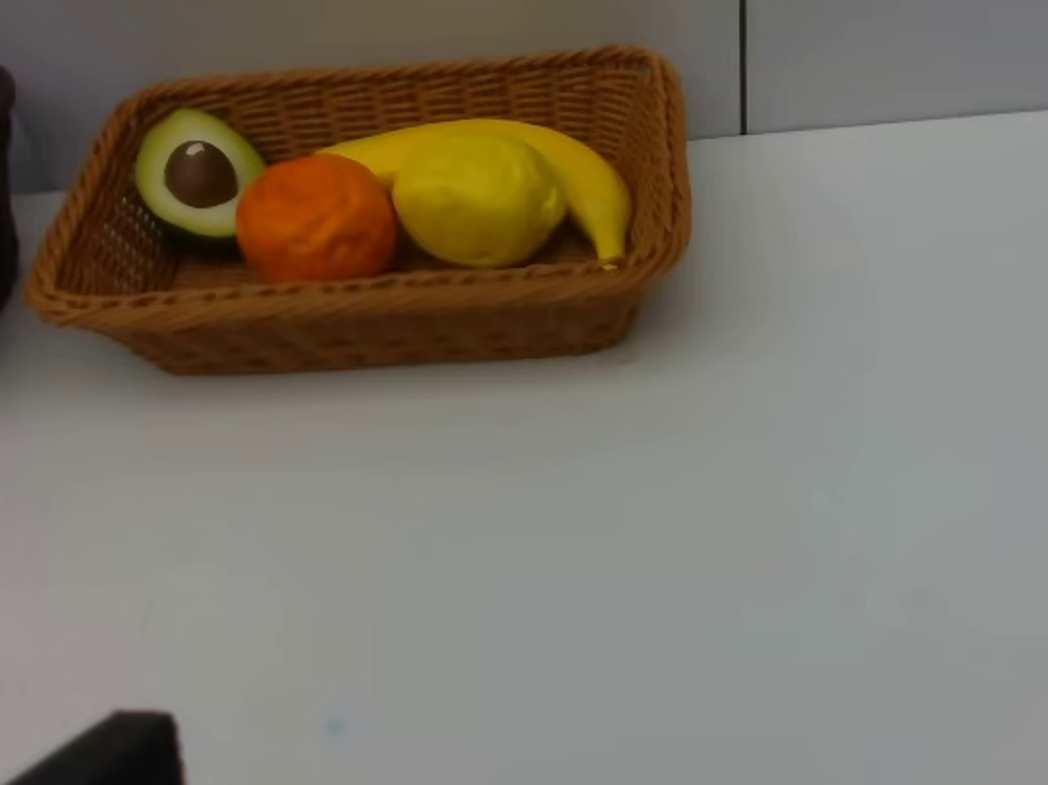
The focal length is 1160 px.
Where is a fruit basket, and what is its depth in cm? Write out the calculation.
Position in the image: (369, 319)
Edges: (43, 243), (690, 193)
Apparent size = √((690 - 43)² + (243 - 193)²) = 649 px
Physical size ≈ 29.7 cm
Depth = focal length · physical size / apparent size = 1160 · 29.7 / 649 = 53.1 cm
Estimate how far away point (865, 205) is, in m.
0.618
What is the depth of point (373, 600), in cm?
46.8
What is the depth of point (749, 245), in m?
0.604
